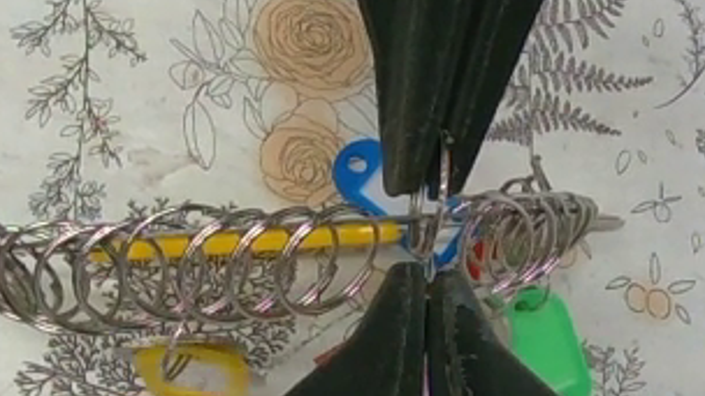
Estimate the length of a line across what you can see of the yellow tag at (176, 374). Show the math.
Actual size ≈ 2.7 cm
Edge pixels: (137, 374), (246, 374)
Size in the image = 246 − 137 = 109 px
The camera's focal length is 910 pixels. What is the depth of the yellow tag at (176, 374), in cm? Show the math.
Distance = focal length × actual size ÷ size in the image = 910 × 2.7 ÷ 109 = 22.5 cm
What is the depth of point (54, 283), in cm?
17.5
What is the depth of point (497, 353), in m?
0.106
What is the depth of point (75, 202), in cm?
23.3
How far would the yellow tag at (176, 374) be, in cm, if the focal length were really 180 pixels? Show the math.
Distance = focal length × actual size ÷ size in the image = 180 × 2.7 ÷ 109 = 4.5 cm
